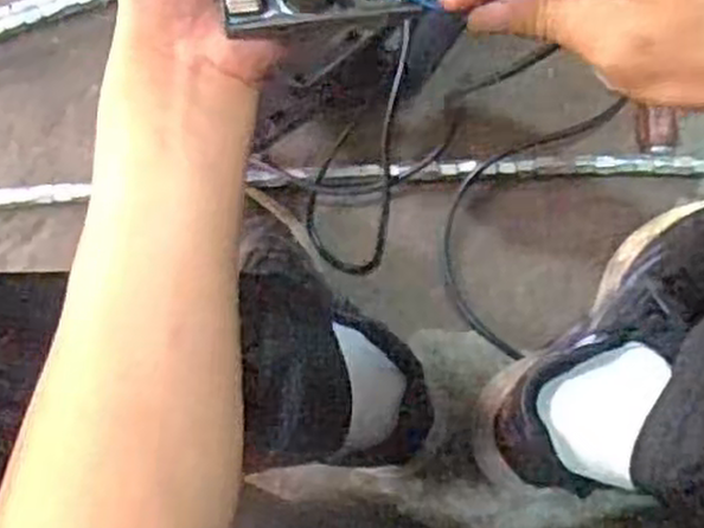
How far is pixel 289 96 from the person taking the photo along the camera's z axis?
0.617m

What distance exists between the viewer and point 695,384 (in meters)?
0.523

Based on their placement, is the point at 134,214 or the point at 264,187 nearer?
the point at 134,214

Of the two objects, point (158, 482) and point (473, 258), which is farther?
point (473, 258)

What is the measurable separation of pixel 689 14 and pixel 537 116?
369mm

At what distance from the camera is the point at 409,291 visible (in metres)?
0.673

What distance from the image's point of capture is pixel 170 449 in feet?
1.120

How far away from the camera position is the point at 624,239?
667 mm

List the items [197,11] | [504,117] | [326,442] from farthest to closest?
1. [504,117]
2. [326,442]
3. [197,11]

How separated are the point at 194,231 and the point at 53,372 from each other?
0.077 meters

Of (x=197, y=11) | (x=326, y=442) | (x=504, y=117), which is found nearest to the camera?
(x=197, y=11)

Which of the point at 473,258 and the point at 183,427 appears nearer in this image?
the point at 183,427

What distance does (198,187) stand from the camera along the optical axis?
0.351 metres

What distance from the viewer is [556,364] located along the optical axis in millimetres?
585

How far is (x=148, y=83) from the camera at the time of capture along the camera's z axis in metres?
0.342

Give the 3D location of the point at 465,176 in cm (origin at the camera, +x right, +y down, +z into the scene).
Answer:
(8.5, -6.6, 66.7)

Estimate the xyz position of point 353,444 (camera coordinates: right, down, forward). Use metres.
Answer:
(0.001, 0.111, 0.563)

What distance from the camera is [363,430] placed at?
22.35 inches

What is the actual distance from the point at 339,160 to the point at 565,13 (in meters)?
0.357

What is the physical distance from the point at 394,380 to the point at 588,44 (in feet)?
1.045

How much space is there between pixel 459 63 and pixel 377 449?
0.288 metres

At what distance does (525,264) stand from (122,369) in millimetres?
399

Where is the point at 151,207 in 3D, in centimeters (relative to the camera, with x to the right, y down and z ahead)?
(-7.8, -2.2, 34.6)
